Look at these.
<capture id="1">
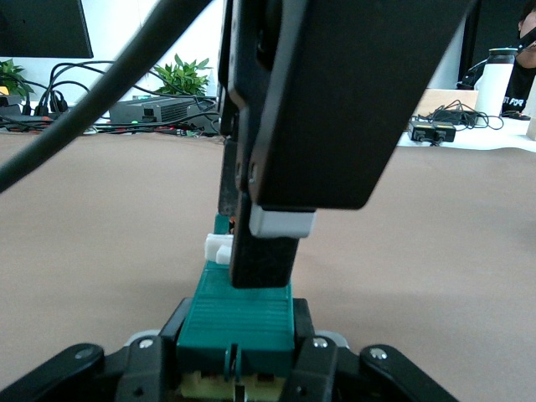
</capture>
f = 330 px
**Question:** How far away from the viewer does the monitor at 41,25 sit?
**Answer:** About 72.5 centimeters.

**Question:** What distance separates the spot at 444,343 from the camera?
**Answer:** About 15.9 centimeters.

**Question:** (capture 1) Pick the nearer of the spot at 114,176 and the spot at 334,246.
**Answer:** The spot at 334,246.

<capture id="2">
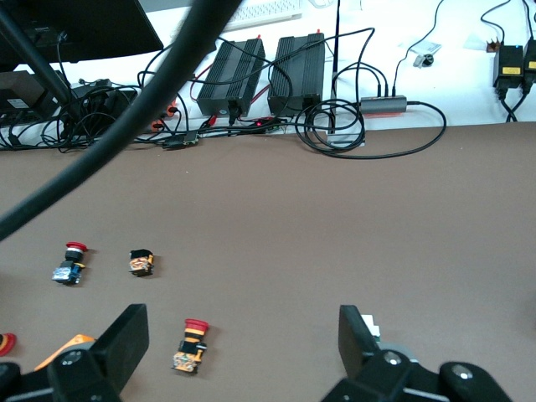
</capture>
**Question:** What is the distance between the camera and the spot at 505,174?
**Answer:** About 57.2 centimeters.

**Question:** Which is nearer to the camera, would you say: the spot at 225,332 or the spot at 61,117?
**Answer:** The spot at 225,332.

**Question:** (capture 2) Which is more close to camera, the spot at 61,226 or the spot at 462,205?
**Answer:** The spot at 462,205.

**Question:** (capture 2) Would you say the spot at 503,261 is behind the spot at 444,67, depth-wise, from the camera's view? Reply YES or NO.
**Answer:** NO.

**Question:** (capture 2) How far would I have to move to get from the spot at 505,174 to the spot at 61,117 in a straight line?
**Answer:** About 108.9 centimeters.

